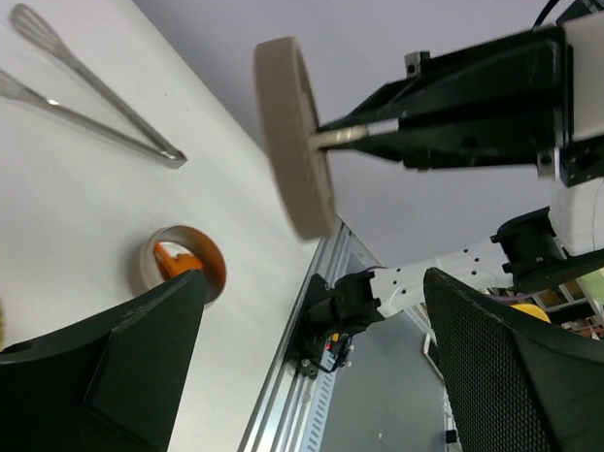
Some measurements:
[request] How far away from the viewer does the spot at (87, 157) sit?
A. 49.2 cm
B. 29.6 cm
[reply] A
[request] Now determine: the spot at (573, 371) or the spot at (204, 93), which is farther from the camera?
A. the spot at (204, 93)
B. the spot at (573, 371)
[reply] A
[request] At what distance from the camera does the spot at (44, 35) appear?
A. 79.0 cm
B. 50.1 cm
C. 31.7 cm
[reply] B
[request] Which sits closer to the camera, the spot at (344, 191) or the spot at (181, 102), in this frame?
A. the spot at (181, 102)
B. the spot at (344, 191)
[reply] A
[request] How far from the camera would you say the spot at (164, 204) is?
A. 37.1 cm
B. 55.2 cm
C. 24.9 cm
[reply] B
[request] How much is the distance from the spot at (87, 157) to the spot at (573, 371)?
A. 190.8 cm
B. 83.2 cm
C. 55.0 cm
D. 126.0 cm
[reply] C
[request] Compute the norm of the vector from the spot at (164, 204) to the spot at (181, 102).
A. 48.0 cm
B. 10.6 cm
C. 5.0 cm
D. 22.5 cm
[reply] D
